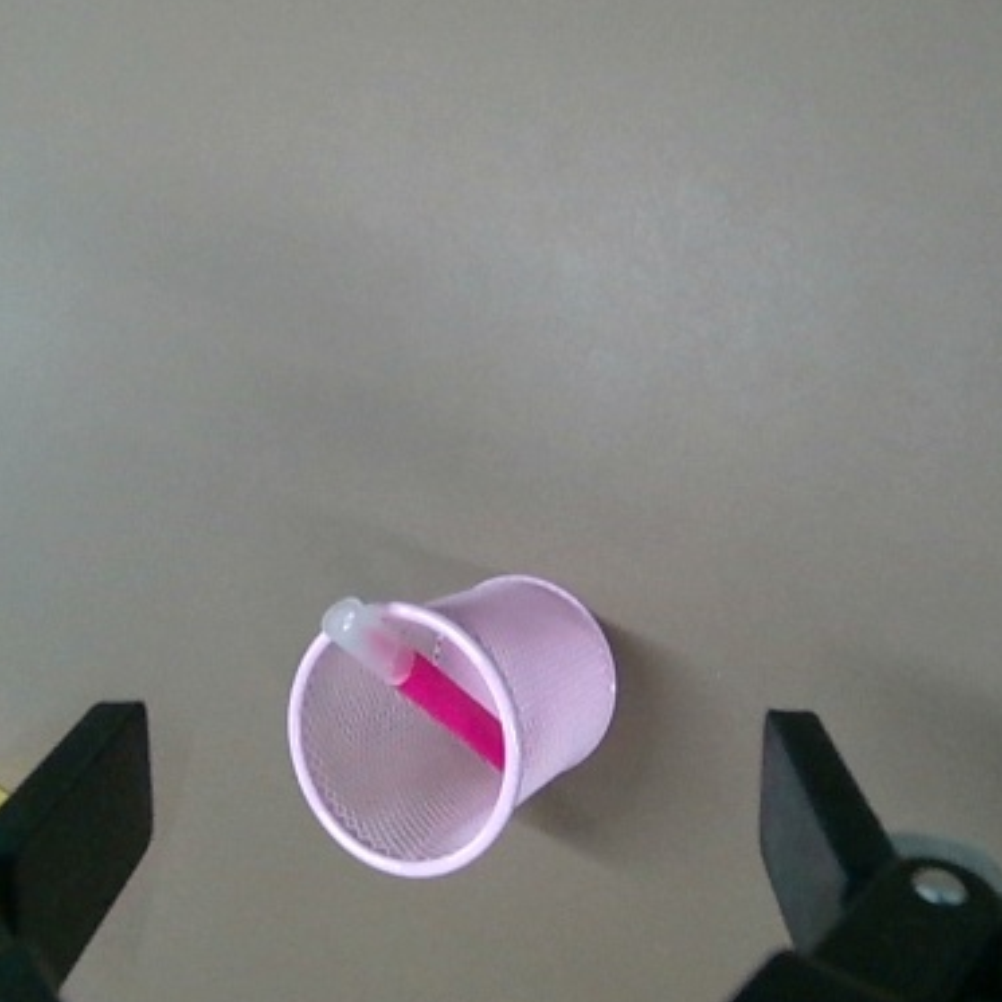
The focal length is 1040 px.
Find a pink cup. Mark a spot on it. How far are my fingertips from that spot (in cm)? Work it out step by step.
Where the fingertips would meet: pixel (455, 770), depth ≈ 16.4 cm
Pink cup: pixel (415, 807), depth ≈ 38.2 cm
Ahead = object depth - fingertip depth = 38.2 - 16.4 = 21.8 cm
Right of the fingertips ≈ -2.9 cm
Down from the fingertips ≈ 9.6 cm
Distance = √(ahead² + right² + down²) = √(21.8² + (-2.9)² + 9.6²) = 24.0 cm
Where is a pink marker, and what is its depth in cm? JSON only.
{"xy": [355, 621], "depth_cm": 34.1}
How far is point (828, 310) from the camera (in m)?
0.387
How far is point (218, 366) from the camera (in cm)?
51.1
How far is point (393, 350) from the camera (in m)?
0.468
